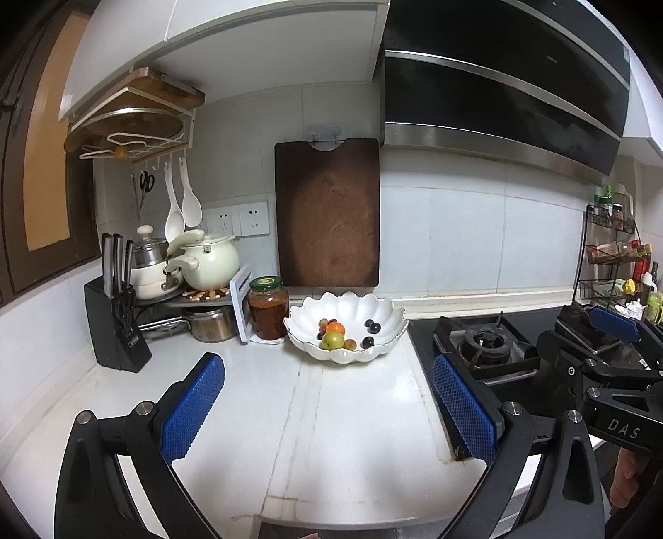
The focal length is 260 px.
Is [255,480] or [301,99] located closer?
[255,480]

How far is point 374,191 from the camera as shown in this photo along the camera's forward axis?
1.997 feet

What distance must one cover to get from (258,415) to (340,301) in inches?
15.76

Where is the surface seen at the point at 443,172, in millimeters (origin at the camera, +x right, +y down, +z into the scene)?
(314, -297, 602)

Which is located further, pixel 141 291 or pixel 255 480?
pixel 141 291

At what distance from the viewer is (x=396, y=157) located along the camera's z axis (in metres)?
0.60

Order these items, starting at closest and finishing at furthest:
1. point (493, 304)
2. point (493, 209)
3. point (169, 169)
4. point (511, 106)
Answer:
point (511, 106) → point (169, 169) → point (493, 209) → point (493, 304)

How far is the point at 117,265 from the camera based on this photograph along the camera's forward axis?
403mm

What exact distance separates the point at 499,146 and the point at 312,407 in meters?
0.72

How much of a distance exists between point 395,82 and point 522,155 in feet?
1.29

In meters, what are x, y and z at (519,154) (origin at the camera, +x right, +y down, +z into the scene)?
(0.503, -0.335, 0.469)

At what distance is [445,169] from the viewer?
59.8cm

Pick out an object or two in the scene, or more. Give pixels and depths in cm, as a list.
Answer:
- fruits [333,339]: 53.7 cm
- counter [257,398]: 43.1 cm
- white bowl [389,314]: 64.2 cm

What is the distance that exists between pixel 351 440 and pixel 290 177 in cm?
59.5

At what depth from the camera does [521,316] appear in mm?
624

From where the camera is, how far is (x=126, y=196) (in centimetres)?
56.1

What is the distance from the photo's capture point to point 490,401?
0.223 ft

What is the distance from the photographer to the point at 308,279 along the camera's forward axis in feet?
2.29
